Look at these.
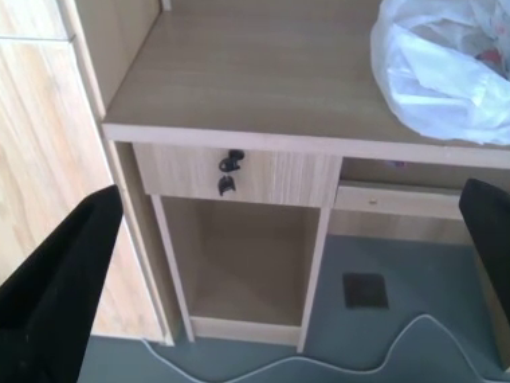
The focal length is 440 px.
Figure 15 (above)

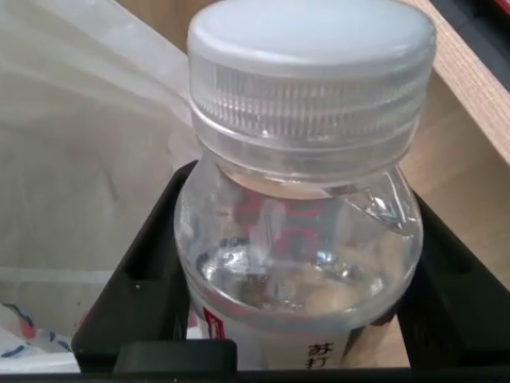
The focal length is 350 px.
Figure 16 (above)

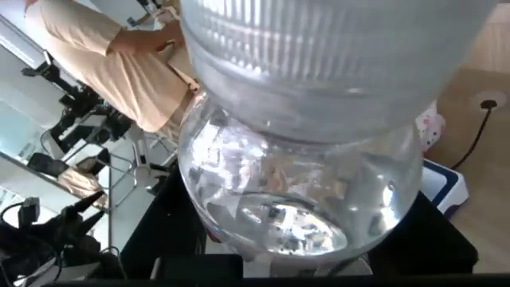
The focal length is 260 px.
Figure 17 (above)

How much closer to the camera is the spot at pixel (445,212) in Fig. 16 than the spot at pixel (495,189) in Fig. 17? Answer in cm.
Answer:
7.4 cm
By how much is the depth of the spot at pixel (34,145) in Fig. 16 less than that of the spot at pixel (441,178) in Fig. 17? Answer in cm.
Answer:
17.4 cm
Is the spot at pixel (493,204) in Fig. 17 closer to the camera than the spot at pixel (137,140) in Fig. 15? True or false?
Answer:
true
